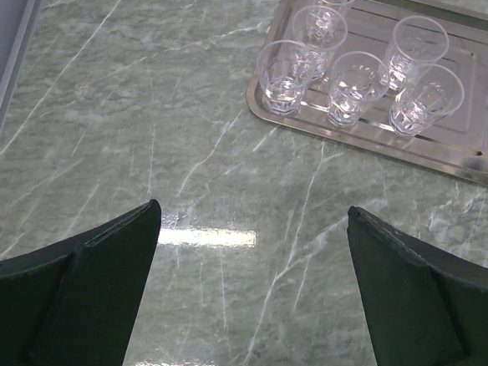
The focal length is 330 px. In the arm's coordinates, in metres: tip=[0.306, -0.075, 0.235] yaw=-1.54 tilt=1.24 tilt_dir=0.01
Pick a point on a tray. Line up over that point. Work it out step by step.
Tray: pixel (476, 145)
Spot straight below the gripper: (249, 260)
Gap right in the image ≈ 0.281 m
Gap up in the image ≈ 0.142 m
Image right, in the arm's axes = (cos(yaw), sin(yaw)) = (cos(-1.54), sin(-1.54)) = (0.031, -1.000)
Image up, in the arm's axes = (-sin(yaw), cos(yaw)) = (1.000, 0.031)
Move = gap right × image right + gap up × image up = 0.281 × (0.031, -1.000) + 0.142 × (1.000, 0.031) = (0.151, -0.277) m
Target = tip + move = (0.306, -0.075) + (0.151, -0.277) = (0.457, -0.352) m
Distance to move = √(0.151² + (-0.277)²) = 0.315 m
Lined up already (within 0.02 m)? 0.315 ≥ 0.02, so no
